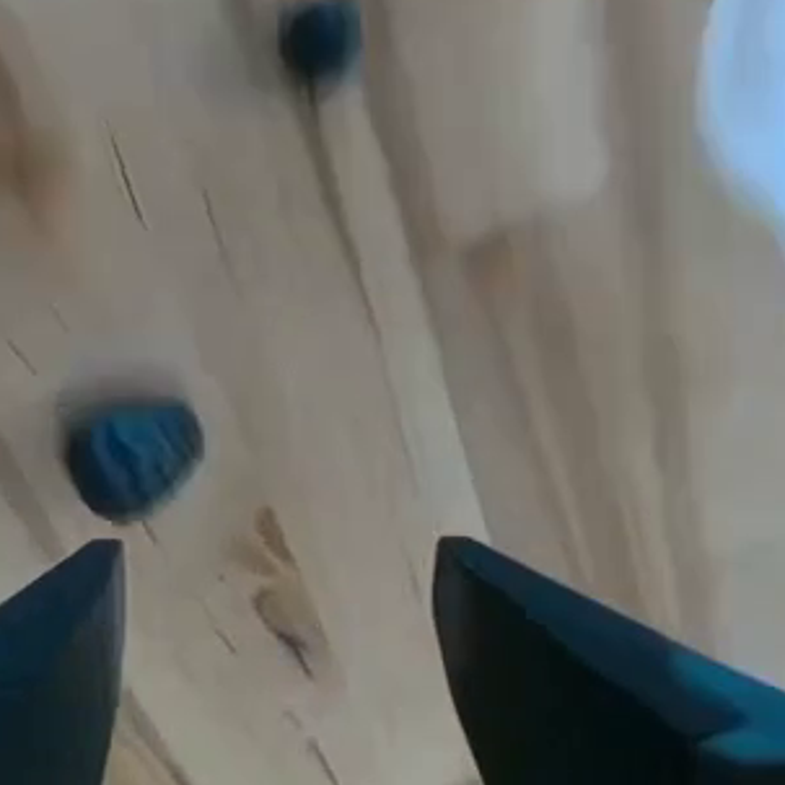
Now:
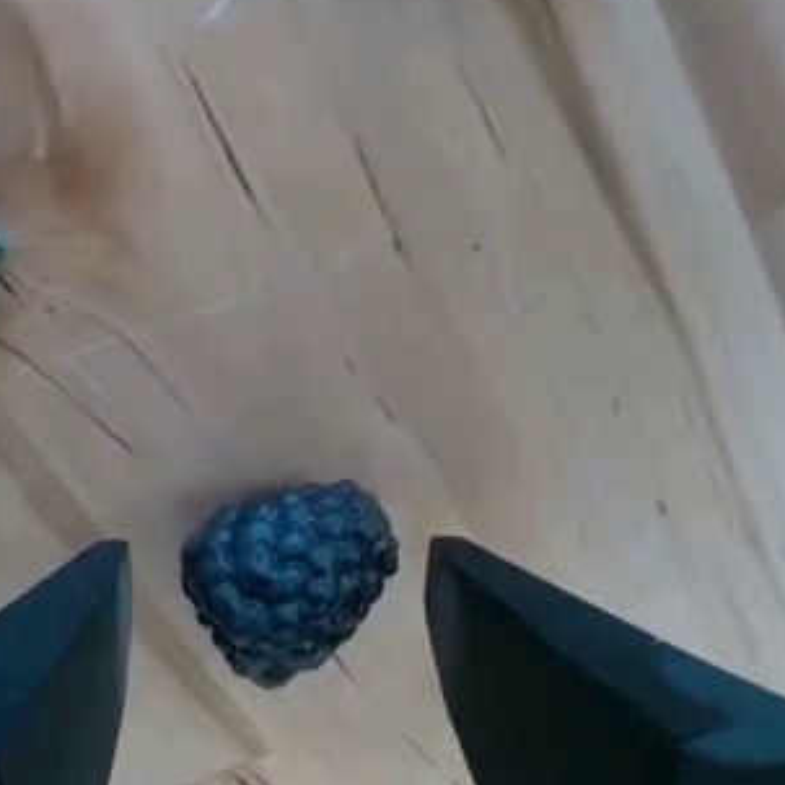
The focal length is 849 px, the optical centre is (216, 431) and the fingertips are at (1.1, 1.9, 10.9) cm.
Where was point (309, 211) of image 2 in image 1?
[171, 226]
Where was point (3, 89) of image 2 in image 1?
out of view
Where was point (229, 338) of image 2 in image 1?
[111, 303]
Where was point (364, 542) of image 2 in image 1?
[186, 439]
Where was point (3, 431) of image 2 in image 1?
out of view
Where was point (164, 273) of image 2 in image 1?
[74, 255]
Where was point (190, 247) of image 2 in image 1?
[94, 239]
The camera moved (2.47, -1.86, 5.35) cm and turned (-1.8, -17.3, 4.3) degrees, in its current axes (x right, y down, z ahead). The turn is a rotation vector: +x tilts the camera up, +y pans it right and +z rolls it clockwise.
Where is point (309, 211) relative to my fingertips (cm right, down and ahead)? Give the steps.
Match in image 1: (171, 226)
Lens distortion: small
Without the rotation = (171, 226) rotated by (1.8, 17.3, -4.3) degrees = (415, 185)
Disparity in x = 415 - 309 = 106 px
Pixels from centre = 415 - 216 = 199 px
Depth = (focal length * move right - pixels from centre * move ahead) / disparity = (849 * 2.47 - 199 * 5.35) / 106 = (2097.03 - 1064.65) / 106 = 1032.38 / 106 = 9.7 cm
Right of the camera = (x - centre x) * depth / focal length = (309 - 216) * 9.7 / 849 = 1.1 cm
Down from the camera = (y - centre y) * depth / focal length = (211 - 431) * 9.7 / 849 = -2.5 cm
Offset = (right, down, depth) - fingertips = (1.1, -2.5, 9.7) - (1.1, 1.9, 10.9) = (0.0, -4.4, -1.2) cm
Between the fingers? no
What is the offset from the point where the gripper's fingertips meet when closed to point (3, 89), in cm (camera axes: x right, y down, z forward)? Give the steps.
Match in image 1: out of view, so can't triangulate
Estimated depth: about 9.4 cm
Right of the camera = (x - centre x) * depth / focal length = (3 - 216) * 9.4 / 849 = -2.4 cm
Down from the camera = (y - centre y) * depth / focal length = (89 - 431) * 9.4 / 849 = -3.8 cm
Offset = (right, down, depth) - fingertips = (-2.4, -3.8, 9.4) - (1.1, 1.9, 10.9) = (-3.5, -5.7, -1.5) cm
Between the fingers? no
